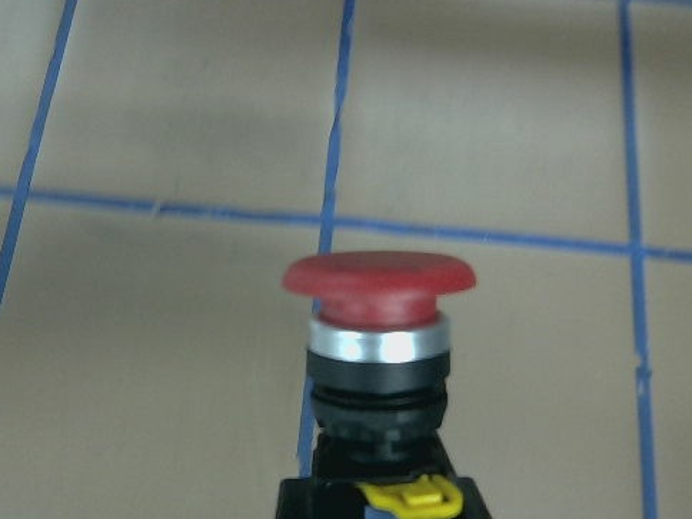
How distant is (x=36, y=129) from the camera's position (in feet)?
1.749

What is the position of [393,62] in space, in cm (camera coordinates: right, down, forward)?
(4.0, -16.7, 57.0)

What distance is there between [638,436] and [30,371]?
43.5cm

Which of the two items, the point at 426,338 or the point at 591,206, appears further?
the point at 591,206

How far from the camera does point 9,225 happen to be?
0.504m

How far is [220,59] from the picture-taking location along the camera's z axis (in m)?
0.563

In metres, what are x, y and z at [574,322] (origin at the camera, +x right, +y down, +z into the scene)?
(0.170, 0.047, 0.499)

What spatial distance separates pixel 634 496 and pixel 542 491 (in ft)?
0.207

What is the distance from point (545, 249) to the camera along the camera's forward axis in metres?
0.518

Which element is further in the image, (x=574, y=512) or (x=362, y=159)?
(x=362, y=159)

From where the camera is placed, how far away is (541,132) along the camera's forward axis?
55.3 centimetres

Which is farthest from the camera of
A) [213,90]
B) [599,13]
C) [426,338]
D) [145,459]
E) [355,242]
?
[599,13]

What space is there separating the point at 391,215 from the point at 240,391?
178 mm

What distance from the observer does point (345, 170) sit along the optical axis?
21.00 inches

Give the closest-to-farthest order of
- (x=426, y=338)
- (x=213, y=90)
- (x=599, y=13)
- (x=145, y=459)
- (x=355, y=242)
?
(x=426, y=338), (x=145, y=459), (x=355, y=242), (x=213, y=90), (x=599, y=13)

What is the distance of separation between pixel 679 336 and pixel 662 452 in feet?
0.287

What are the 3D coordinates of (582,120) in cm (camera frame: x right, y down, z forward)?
(19.5, -11.4, 55.9)

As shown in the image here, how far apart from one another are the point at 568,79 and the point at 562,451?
1.009 ft

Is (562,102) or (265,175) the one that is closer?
(265,175)

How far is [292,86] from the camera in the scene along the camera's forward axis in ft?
1.829

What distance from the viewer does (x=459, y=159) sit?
1.775ft

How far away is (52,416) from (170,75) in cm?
28.9

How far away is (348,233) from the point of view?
515 mm
